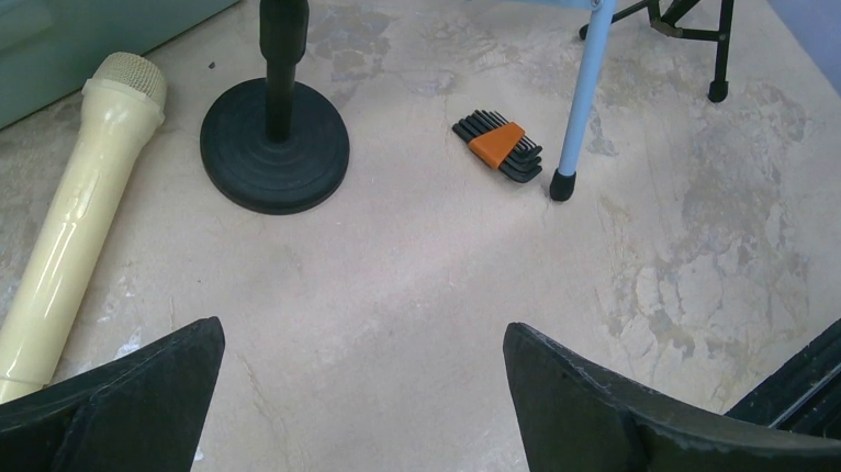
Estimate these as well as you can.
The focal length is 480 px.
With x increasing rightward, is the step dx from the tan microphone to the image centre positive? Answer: Yes.
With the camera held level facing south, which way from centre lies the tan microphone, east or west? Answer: East.
